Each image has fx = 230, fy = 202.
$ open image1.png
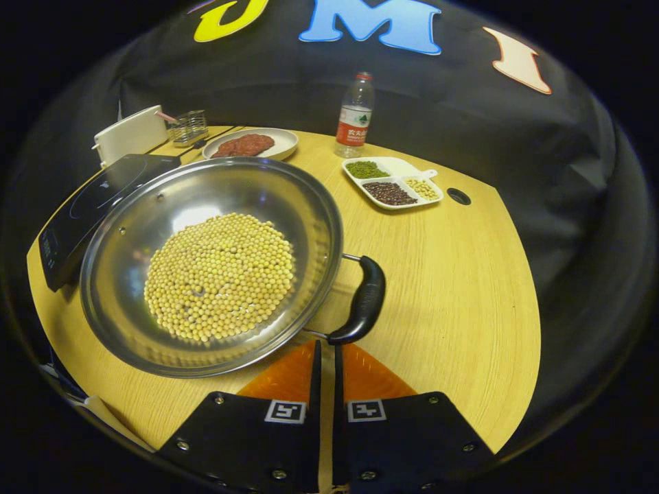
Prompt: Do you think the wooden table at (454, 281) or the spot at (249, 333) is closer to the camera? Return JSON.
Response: {"answer": "spot at (249, 333)"}

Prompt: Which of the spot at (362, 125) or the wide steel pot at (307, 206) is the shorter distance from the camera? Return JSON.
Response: {"answer": "wide steel pot at (307, 206)"}

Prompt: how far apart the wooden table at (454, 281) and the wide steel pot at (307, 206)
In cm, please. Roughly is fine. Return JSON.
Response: {"answer_cm": 20}

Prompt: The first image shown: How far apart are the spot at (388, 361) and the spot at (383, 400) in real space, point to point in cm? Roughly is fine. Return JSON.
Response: {"answer_cm": 12}

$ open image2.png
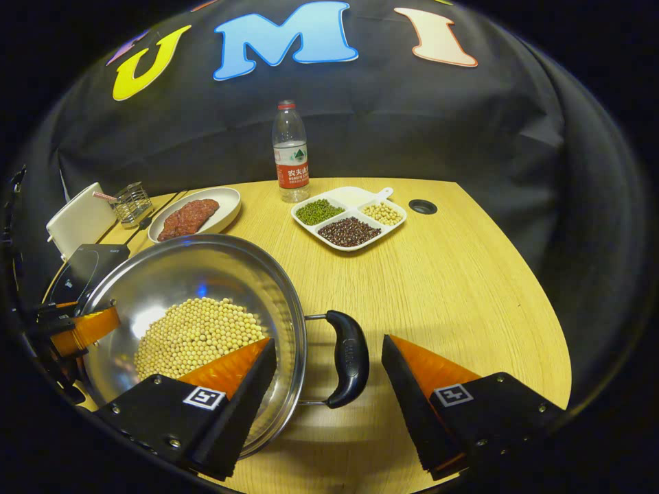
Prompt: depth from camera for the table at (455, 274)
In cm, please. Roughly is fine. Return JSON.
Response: {"answer_cm": 25}

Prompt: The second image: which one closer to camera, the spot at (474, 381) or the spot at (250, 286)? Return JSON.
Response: {"answer": "spot at (474, 381)"}

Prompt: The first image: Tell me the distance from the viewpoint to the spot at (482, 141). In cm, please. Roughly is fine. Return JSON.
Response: {"answer_cm": 37}

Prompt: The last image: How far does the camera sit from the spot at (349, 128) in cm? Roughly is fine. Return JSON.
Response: {"answer_cm": 43}

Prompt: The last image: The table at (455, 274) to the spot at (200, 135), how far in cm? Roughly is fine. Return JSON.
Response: {"answer_cm": 65}

